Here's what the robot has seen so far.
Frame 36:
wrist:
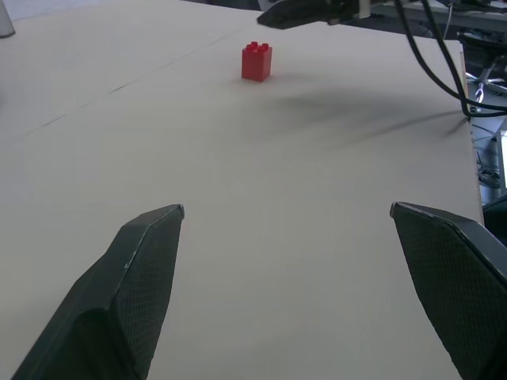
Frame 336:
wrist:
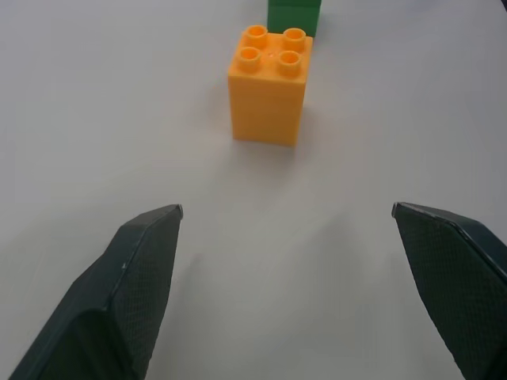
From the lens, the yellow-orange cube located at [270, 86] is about 4.9 inches away.
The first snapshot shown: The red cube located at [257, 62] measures 1.5 inches across.
